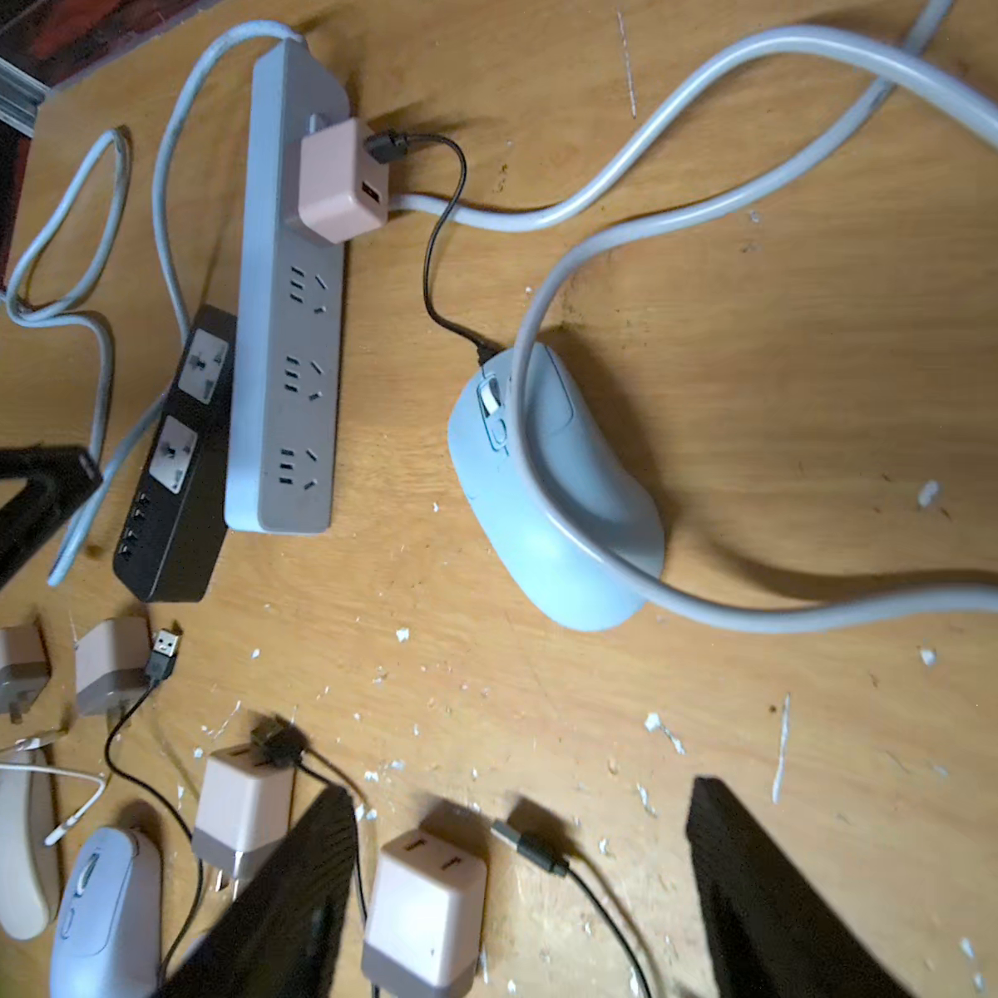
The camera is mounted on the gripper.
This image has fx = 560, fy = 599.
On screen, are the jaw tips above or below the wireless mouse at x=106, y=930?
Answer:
above
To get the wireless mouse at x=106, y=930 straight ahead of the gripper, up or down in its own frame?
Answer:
down
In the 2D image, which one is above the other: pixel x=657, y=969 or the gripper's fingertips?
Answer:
the gripper's fingertips
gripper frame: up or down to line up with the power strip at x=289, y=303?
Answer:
up
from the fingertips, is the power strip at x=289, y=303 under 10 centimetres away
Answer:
no
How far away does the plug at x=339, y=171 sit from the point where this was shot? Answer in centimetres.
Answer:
25.1
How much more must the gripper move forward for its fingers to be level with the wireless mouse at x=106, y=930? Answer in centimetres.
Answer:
10.5
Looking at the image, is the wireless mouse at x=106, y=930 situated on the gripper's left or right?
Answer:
left
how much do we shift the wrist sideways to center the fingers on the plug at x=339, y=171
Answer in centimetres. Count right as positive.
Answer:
-8.2
